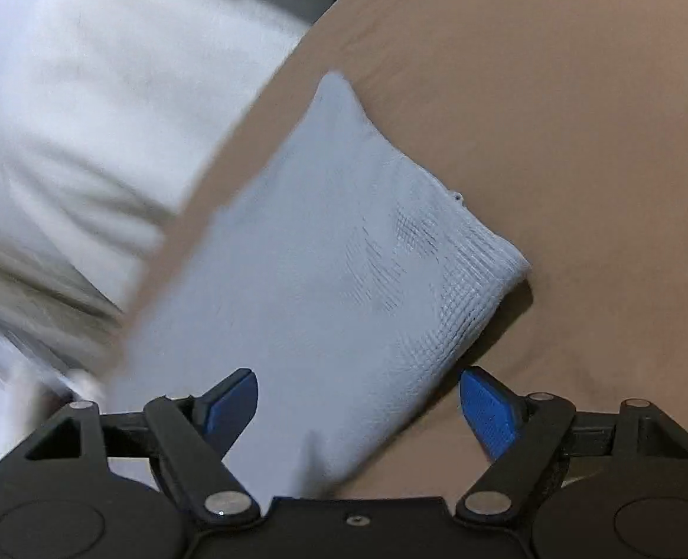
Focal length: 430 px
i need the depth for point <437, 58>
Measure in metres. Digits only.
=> 0.237
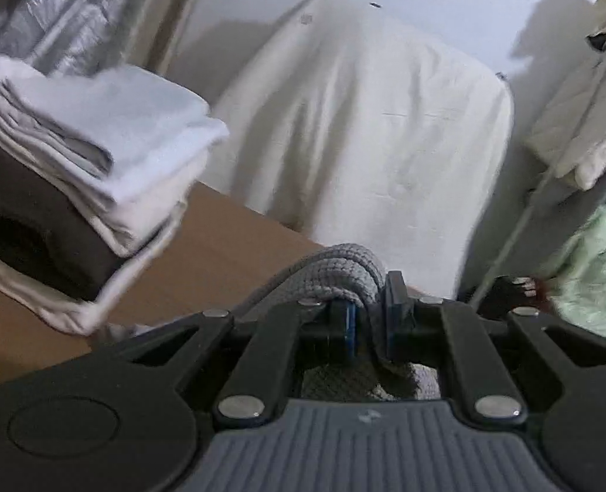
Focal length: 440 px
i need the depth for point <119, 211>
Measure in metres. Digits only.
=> 0.385
